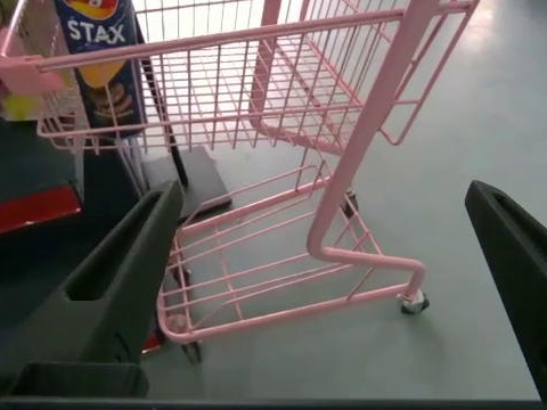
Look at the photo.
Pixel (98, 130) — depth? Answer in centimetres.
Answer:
approx. 40.4cm
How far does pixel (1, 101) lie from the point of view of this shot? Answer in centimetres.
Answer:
approx. 60.8cm
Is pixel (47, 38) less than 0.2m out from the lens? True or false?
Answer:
false
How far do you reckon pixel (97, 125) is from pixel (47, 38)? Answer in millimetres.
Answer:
approx. 183mm
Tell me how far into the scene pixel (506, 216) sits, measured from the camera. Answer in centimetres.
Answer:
approx. 9.2cm
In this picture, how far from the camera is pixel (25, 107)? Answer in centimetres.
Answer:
approx. 61.0cm
